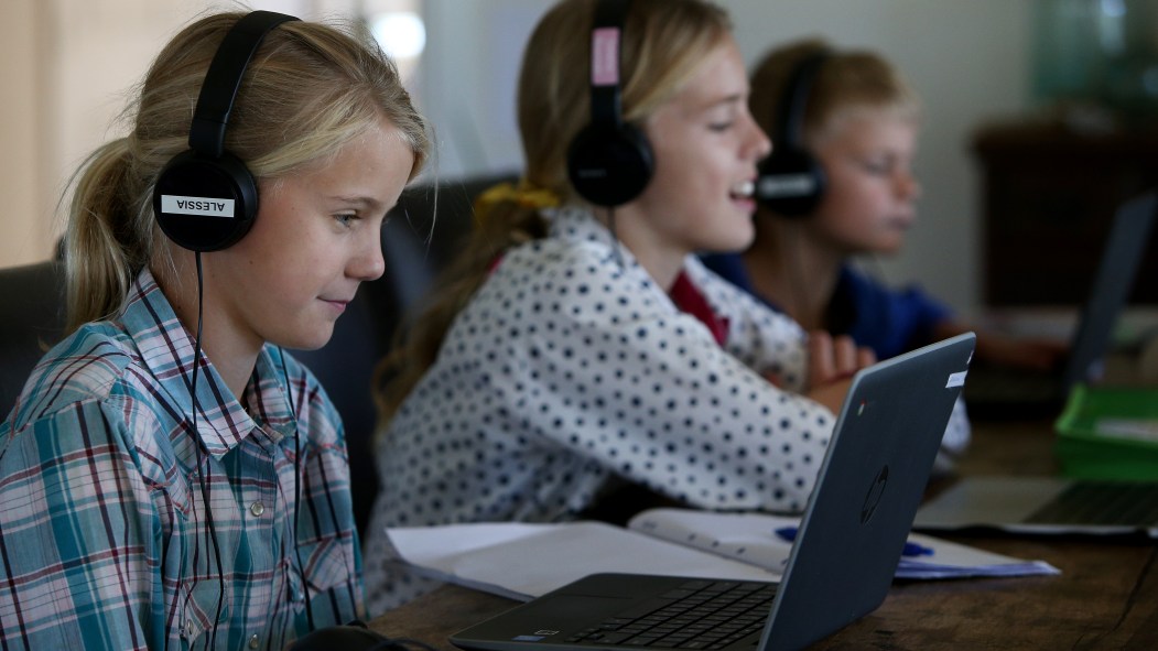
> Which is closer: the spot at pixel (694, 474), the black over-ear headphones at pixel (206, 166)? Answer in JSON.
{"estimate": "black over-ear headphones at pixel (206, 166)"}
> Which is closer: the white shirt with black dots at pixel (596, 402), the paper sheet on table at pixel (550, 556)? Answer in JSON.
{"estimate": "paper sheet on table"}
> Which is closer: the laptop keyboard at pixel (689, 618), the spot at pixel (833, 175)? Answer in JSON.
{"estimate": "laptop keyboard at pixel (689, 618)"}
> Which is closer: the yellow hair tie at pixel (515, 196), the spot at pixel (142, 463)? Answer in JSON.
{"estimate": "spot at pixel (142, 463)"}
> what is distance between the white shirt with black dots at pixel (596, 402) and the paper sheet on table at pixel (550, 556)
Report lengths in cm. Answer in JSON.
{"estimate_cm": 29.2}
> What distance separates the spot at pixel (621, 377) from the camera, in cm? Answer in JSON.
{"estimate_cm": 186.2}
